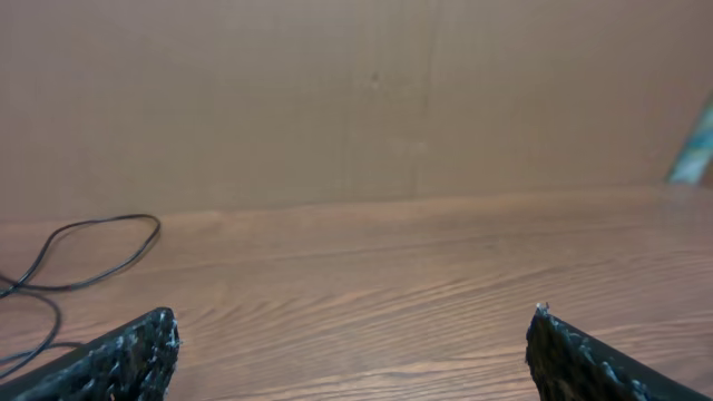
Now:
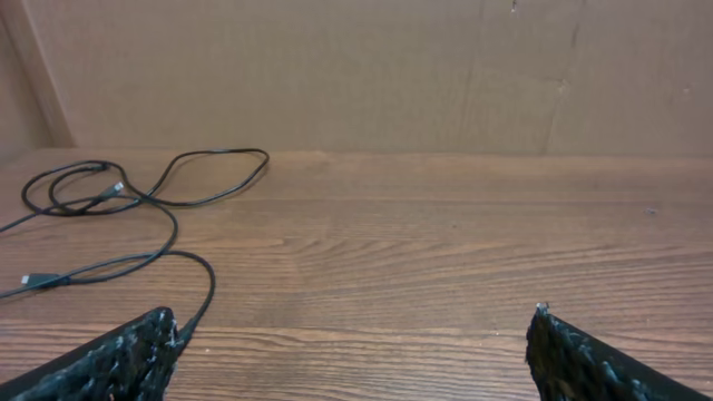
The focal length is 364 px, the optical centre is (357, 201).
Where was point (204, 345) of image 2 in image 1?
out of view
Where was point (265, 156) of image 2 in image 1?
[156, 222]
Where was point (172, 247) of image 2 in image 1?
[55, 339]
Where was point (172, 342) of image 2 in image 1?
on the gripper
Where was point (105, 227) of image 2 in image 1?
out of view
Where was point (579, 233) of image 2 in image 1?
[436, 271]
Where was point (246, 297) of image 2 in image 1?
hidden
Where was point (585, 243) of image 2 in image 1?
[440, 280]
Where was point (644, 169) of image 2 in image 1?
[488, 206]
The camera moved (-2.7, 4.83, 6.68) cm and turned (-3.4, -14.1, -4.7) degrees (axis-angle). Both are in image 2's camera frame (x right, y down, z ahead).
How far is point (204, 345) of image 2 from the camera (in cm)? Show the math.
In image 1: out of view, so can't triangulate
Depth by eye ≈ 28.3 cm
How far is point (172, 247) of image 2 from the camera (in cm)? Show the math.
In image 1: (55, 339)
Lens distortion: small
Without the rotation = (55, 339) rotated by (3.4, 14.1, 4.7) degrees = (179, 279)
Disparity in y = 279 - 247 = 32 px
Pixels from centre = 279 - 201 = 78 px
Depth = (focal length · move down - pixels from centre · move ahead) / disparity = (364 · 4.83 - 78 · 6.68) / 32 = (1758.12 - 521.04) / 32 = 1237.08 / 32 = 38.7 cm
